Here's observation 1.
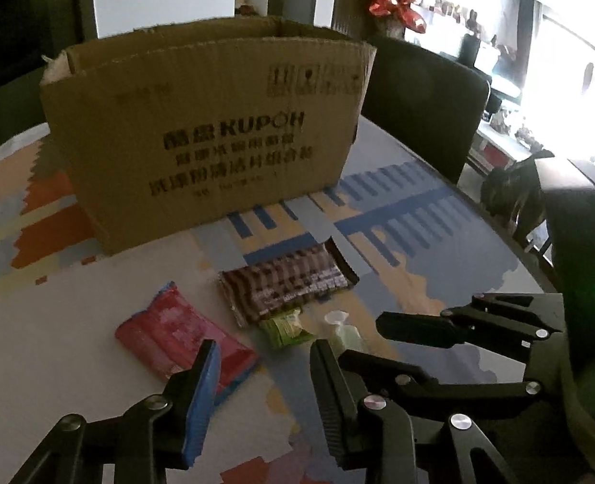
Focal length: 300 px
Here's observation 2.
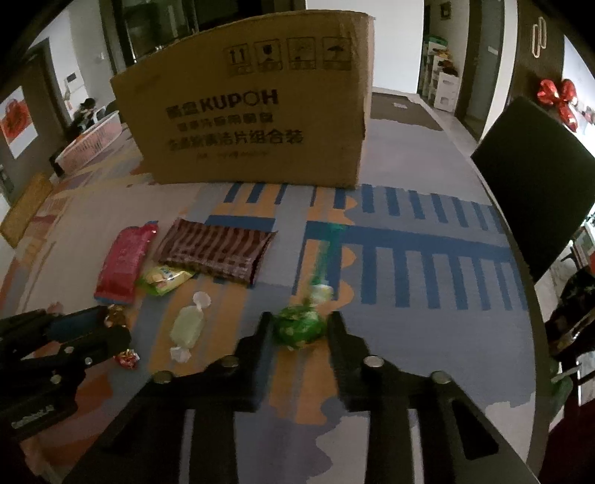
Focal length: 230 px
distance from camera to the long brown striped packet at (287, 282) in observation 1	21 cm
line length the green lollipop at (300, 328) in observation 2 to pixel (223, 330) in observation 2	5 cm
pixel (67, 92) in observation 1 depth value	11 cm
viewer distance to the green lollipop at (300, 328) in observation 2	11 cm
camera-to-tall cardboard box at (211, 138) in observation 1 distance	18 cm
